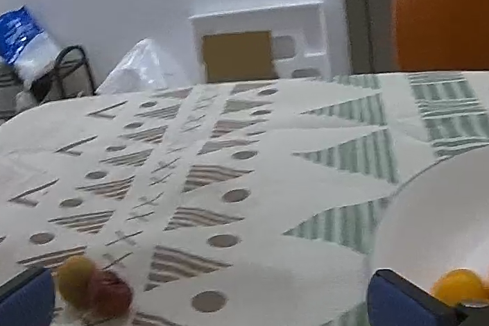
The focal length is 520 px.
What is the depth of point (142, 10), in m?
1.83
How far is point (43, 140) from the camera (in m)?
0.51
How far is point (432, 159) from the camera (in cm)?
33.3
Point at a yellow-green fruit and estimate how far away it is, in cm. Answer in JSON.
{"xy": [73, 274], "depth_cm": 27.6}
